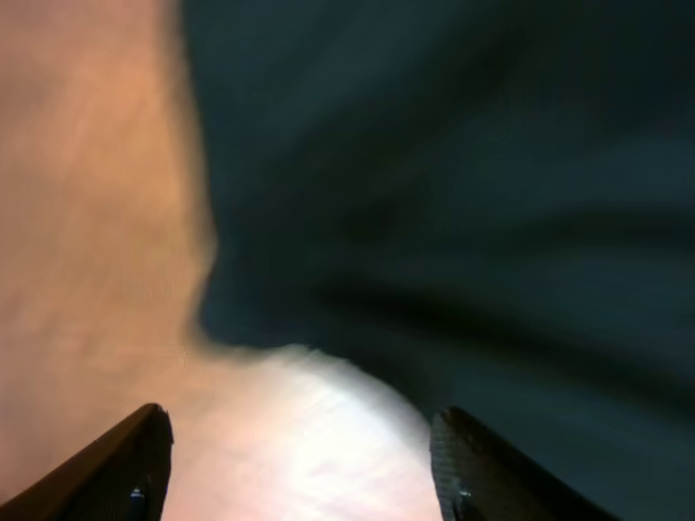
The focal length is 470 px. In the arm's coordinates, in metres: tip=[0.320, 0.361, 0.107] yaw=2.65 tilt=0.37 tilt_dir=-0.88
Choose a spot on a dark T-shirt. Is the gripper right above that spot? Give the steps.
Dark T-shirt: at (485, 158)
Where the gripper would land: (392, 268)
Error right in the picture ≈ 0.032 m
Error up in the picture ≈ 0.047 m
Picture right, in the arm's axes = (cos(yaw), sin(yaw)) = (cos(2.65), sin(2.65)) = (-0.882, 0.472)
Picture up, in the arm's axes = (-sin(yaw), cos(yaw)) = (-0.472, -0.882)
Move = error right · picture right + error up · picture up = 0.032 · (-0.882, 0.472) + 0.047 · (-0.472, -0.882) = (-0.050, -0.026) m
Target = tip + move = (0.320, 0.361) + (-0.050, -0.026) = (0.270, 0.335) m
Length of the move = √((-0.050)² + (-0.026)²) = 0.056 m
Lined up (within 0.02 m)? 0.056 ≥ 0.02, so no
